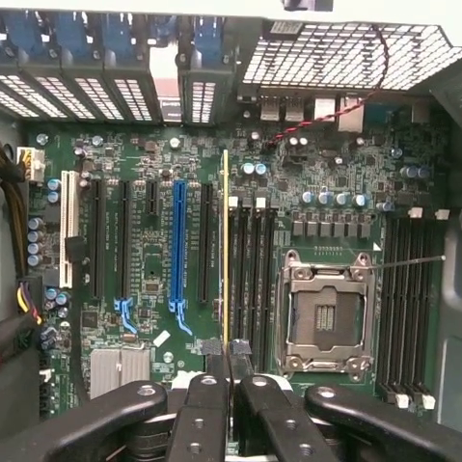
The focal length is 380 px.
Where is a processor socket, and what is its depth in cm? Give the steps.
Position in the image: (324, 301)
Opposite edges: (322, 371), (326, 264)
Span in pixels = sqrt((326 - 322)**2 + (371 - 264)**2) = 107 px
Real span ~ 8.4 cm
Depth = focal length * real span / span in pixels = 380 * 8.4 / 107 = 29.8 cm
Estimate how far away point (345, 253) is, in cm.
29.4
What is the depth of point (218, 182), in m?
0.291
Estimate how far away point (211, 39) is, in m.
0.166
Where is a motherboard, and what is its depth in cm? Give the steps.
Position in the image: (177, 238)
Opposite edges: (27, 262), (423, 257)
Span in pixels = sqrt((423 - 27)**2 + (262 - 257)**2) = 396 px
Real span ~ 30.3 cm
Depth = focal length * real span / span in pixels = 380 * 30.3 / 396 = 29.1 cm
